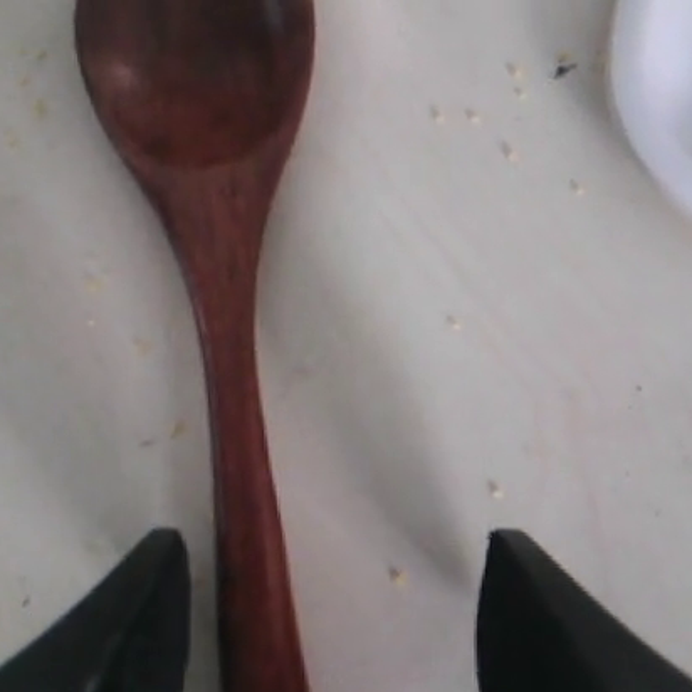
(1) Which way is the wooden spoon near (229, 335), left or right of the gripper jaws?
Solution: left
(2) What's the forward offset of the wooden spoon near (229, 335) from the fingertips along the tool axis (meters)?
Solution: 0.029 m
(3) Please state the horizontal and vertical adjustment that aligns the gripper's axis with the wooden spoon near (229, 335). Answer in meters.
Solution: left by 0.018 m, up by 0.029 m
